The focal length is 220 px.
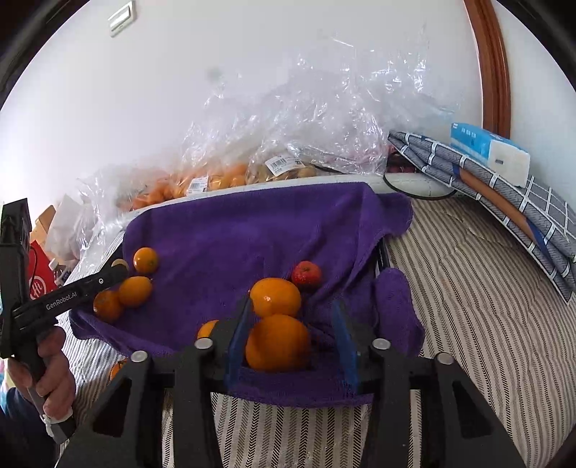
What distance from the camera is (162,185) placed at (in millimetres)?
408

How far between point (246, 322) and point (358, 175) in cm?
22.7

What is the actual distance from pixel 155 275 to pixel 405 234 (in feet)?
0.935

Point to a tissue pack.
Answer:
(490, 153)

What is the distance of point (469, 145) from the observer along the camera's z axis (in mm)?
235

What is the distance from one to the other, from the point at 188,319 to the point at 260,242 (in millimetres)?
106

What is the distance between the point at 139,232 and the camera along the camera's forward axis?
27.7 cm

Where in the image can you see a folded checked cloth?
(504, 194)

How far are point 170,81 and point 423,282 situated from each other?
539 millimetres

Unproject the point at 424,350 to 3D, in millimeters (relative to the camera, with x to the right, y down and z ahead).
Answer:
(91, 72, 120)

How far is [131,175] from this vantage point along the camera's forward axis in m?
0.347

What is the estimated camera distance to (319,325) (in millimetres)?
146

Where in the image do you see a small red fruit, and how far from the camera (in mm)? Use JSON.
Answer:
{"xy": [306, 275], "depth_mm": 167}

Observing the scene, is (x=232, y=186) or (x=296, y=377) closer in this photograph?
(x=296, y=377)

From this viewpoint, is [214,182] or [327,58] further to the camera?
[214,182]

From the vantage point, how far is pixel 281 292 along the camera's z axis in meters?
0.143

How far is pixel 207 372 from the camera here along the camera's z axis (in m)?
0.063

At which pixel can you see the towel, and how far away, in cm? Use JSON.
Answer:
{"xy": [252, 230], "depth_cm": 24.8}

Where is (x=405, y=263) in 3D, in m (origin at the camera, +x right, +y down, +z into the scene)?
(0.103, 0.017, 0.183)

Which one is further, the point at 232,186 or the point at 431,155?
the point at 232,186

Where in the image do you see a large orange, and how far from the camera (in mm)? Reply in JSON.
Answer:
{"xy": [278, 342], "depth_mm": 111}

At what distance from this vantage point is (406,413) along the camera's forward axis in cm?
4.1
